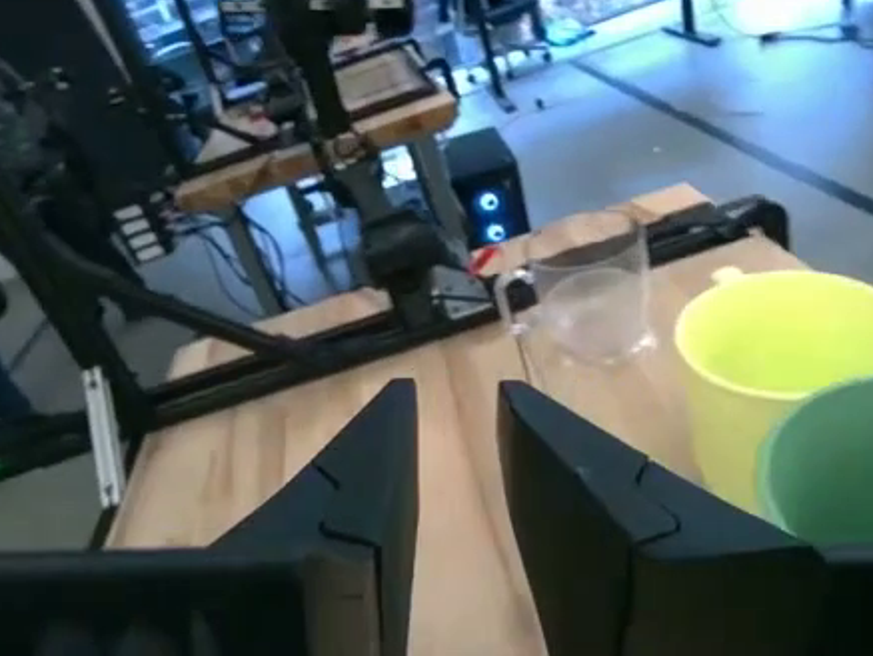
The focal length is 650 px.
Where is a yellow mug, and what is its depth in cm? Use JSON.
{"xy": [788, 331], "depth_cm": 29.6}
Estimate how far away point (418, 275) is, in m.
0.74
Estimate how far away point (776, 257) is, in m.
0.46
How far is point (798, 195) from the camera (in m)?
2.42
